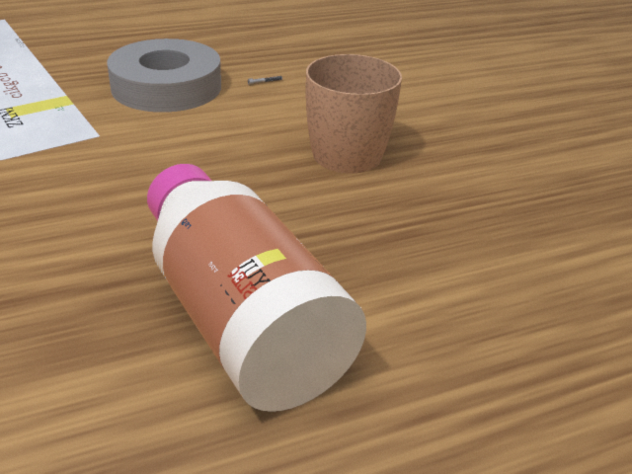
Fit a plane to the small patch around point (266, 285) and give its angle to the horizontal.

Approximately 17°.

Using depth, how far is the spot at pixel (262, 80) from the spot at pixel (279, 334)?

Approximately 27.9 cm.

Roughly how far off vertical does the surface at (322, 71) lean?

Approximately 2°.

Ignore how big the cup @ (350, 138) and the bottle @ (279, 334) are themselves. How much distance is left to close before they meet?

Approximately 7.8 cm.

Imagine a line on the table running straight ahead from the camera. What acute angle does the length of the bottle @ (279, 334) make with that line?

Approximately 33°.

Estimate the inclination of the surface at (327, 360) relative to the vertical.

Approximately 0°.

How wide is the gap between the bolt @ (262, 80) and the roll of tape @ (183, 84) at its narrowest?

Approximately 1.8 cm.

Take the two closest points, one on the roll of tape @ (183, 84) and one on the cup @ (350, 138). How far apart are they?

Approximately 8.1 cm.

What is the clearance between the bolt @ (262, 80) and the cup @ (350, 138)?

Approximately 8.1 cm.

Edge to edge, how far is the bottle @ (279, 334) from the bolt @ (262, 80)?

Approximately 16.2 cm.

